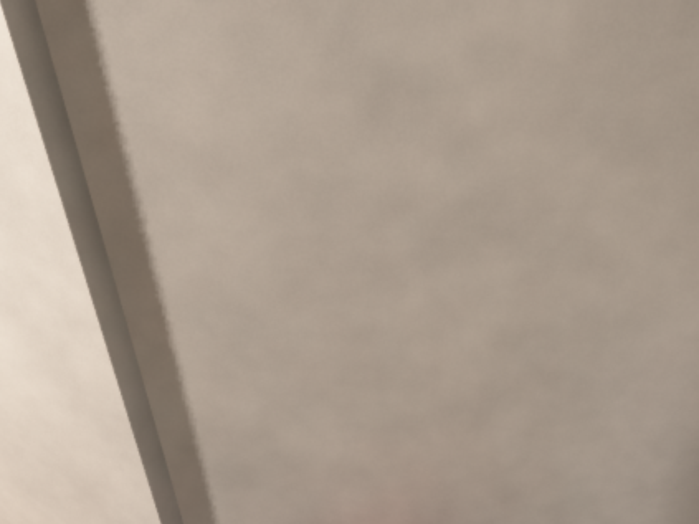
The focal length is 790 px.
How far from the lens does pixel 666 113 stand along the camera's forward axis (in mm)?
256

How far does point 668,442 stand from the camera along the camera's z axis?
0.34 meters

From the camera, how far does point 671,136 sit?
260 millimetres

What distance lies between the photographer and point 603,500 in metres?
0.36

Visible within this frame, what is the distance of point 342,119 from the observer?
10.36 inches

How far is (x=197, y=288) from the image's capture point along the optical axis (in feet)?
0.99

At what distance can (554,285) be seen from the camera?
0.965 feet

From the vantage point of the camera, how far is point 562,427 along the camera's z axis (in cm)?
33.3

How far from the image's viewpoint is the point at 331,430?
33.8 cm
